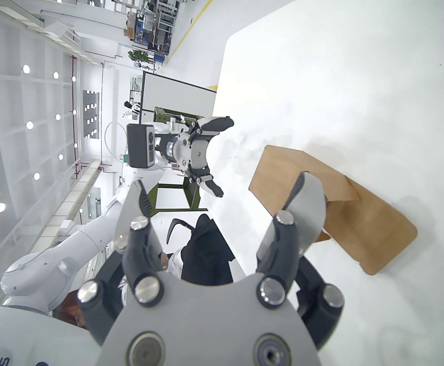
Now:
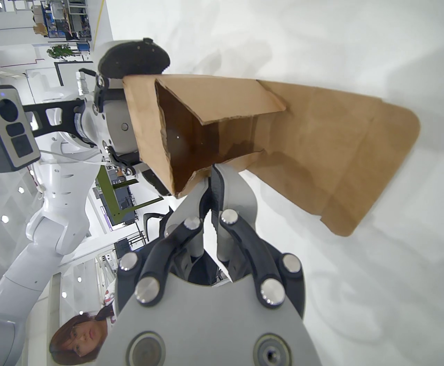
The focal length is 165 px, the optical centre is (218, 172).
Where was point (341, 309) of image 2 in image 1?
[355, 324]
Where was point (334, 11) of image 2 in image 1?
[394, 163]
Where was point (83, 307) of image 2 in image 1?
hidden
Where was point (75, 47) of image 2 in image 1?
[152, 56]
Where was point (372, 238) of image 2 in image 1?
[385, 277]
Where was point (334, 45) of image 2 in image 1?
[389, 177]
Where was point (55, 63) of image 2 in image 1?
[144, 71]
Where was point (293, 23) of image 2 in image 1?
[371, 156]
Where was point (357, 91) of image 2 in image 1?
[394, 202]
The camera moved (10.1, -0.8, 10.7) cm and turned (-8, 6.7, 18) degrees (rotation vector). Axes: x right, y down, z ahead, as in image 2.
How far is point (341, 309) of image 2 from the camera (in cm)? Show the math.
Same point in image 1: (355, 324)
Lens distortion: too large to triangulate
Estimated depth ≈ 12.7 cm
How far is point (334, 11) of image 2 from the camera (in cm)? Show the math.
Same point in image 1: (394, 163)
Lens distortion: too large to triangulate
Estimated depth ≈ 7.7 cm
